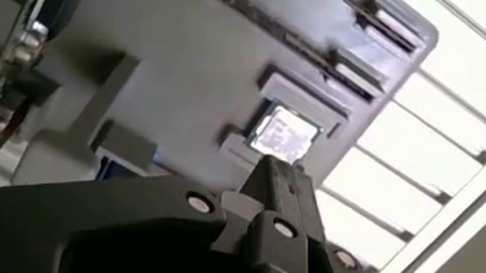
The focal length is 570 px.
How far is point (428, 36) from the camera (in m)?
0.336
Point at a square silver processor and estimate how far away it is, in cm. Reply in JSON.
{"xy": [282, 135], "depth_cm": 35.9}
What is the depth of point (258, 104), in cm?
36.0
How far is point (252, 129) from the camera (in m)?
0.368
